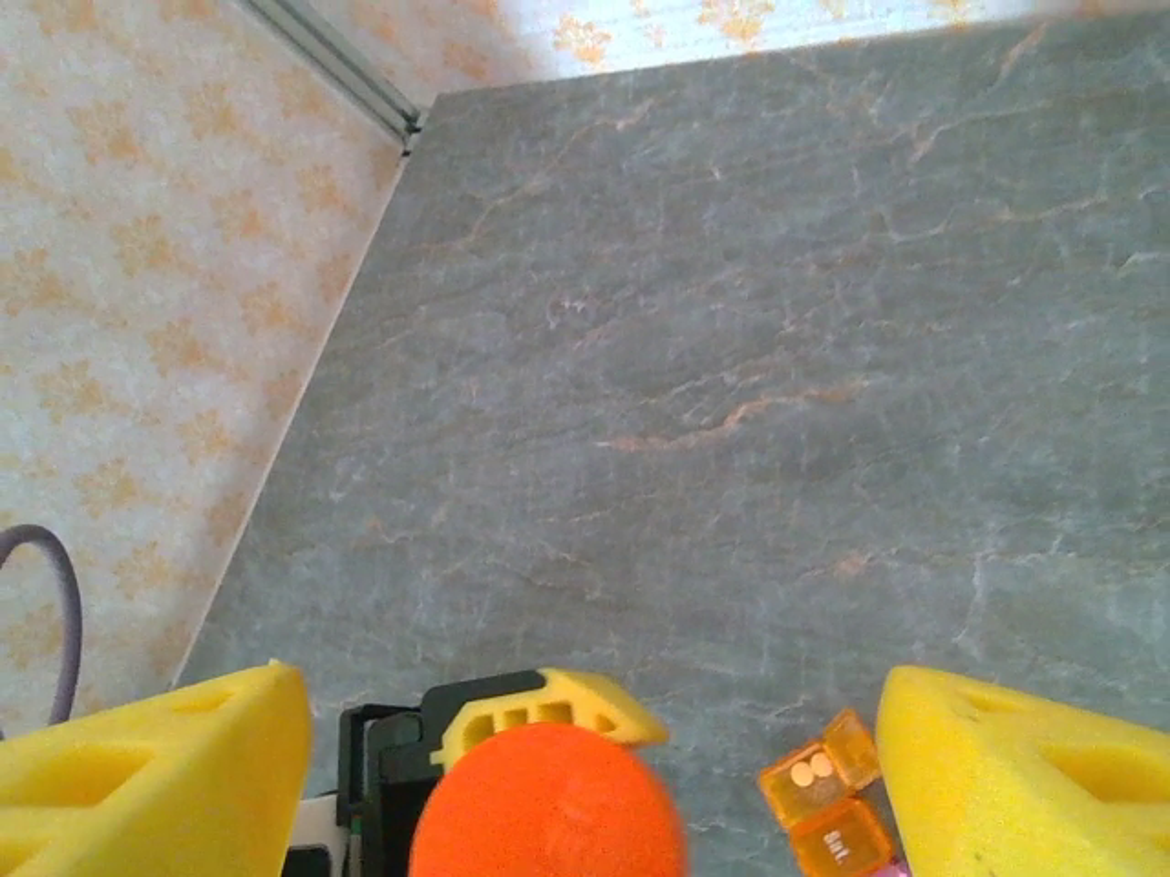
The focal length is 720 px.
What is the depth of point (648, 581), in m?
0.439
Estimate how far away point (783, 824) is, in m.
0.339
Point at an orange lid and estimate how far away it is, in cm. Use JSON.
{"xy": [551, 799], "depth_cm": 13.3}
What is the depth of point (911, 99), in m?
0.450
